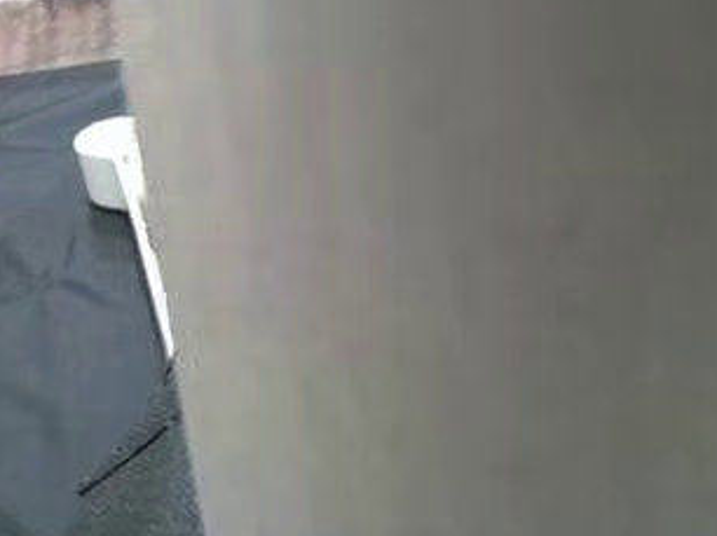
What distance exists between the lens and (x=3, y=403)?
409 mm

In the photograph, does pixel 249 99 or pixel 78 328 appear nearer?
pixel 249 99

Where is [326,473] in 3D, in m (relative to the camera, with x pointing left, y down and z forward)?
(0.002, 0.012, 0.056)

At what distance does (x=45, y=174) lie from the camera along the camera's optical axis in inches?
23.60

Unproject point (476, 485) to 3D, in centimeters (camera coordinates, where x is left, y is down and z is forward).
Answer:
(-0.7, 1.2, 5.3)

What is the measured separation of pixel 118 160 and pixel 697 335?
1.630 feet

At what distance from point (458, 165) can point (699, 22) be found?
1.3 centimetres

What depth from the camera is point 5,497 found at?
14.23 inches

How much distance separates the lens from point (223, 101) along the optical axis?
5.0 cm

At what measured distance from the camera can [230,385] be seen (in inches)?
2.28

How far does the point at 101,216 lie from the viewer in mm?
546

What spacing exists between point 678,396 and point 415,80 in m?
0.02

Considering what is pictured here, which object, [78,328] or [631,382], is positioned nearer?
[631,382]

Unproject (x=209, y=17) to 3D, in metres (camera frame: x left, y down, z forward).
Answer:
(0.008, -0.013, 0.048)

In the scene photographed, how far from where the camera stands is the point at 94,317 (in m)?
0.46

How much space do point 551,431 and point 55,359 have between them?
40.9cm

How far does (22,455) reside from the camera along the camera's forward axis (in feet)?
1.25

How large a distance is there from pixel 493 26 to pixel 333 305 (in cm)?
1.7

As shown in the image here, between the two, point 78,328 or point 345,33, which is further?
point 78,328

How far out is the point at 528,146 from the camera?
46 millimetres
